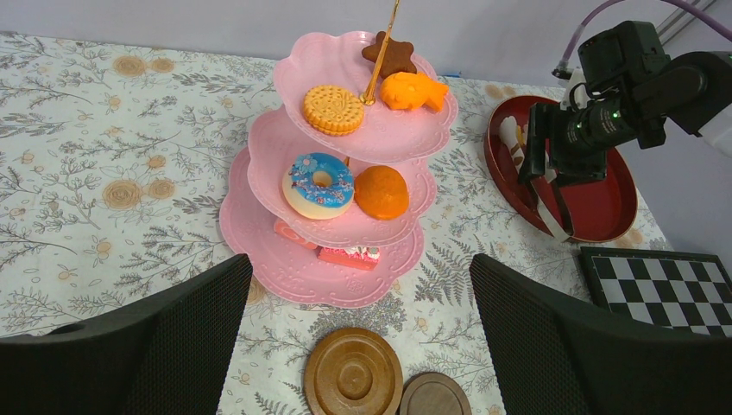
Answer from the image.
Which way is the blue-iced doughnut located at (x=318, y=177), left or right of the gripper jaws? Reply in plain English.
With the gripper as reference, the blue-iced doughnut located at (x=318, y=177) sits to the left.
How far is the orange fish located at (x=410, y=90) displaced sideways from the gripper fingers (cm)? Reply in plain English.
The lateral offset of the orange fish located at (x=410, y=90) from the gripper fingertips is 4 cm right.
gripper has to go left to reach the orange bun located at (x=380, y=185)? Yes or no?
No.
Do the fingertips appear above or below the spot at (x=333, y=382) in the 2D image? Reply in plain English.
The fingertips appear above the spot at (x=333, y=382) in the 2D image.
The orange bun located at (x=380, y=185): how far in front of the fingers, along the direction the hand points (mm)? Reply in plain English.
Counting only the direction the gripper points, the orange bun located at (x=380, y=185) is ahead of the jaw tips by 180 mm.
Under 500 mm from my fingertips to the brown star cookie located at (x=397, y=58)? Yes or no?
Yes.
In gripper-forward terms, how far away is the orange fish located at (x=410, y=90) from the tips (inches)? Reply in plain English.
The axial distance from the jaws to the orange fish located at (x=410, y=90) is 8 in.
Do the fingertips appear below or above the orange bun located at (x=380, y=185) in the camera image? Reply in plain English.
The fingertips appear below the orange bun located at (x=380, y=185) in the camera image.
